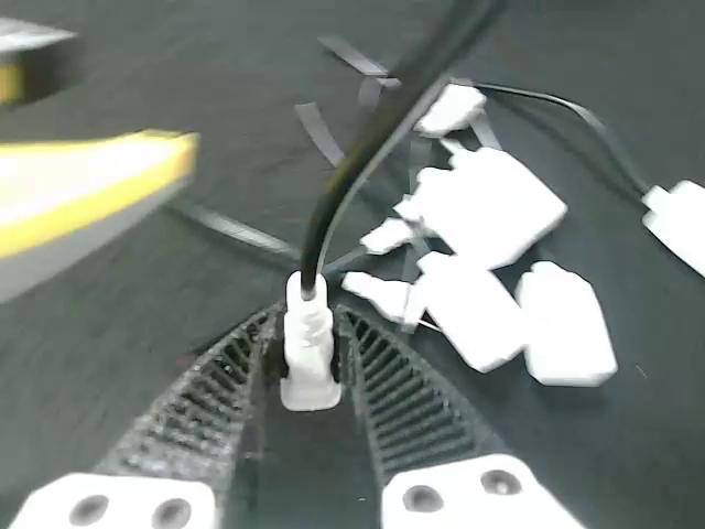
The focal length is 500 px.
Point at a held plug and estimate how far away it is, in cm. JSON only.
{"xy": [308, 357], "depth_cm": 12.5}
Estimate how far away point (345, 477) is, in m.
0.222
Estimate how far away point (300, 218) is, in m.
0.279
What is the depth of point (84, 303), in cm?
26.6
